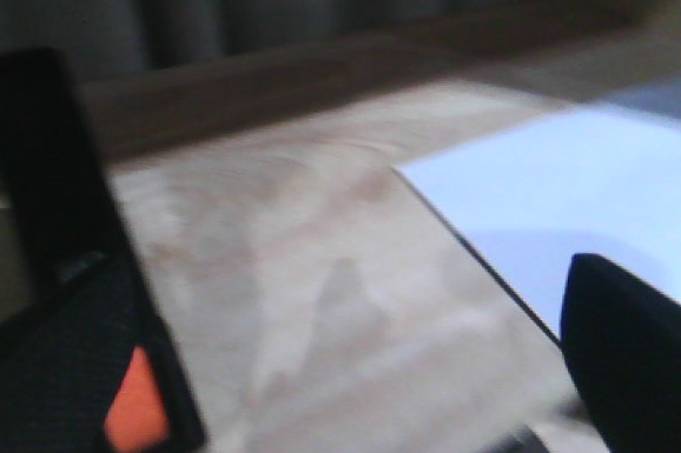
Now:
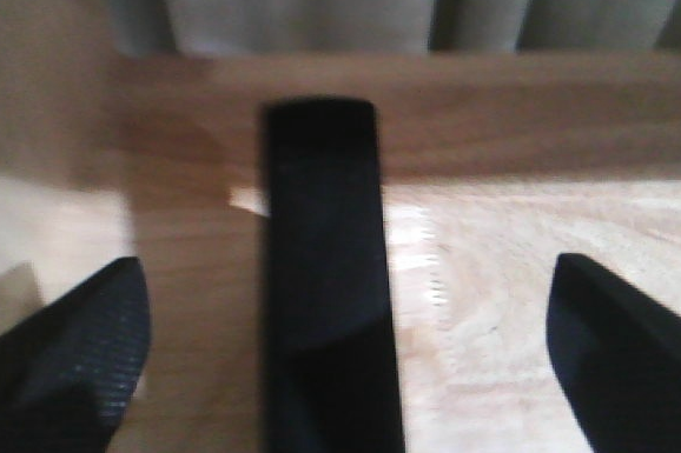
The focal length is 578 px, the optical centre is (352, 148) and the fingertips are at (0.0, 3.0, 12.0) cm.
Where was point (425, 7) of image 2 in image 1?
[132, 40]
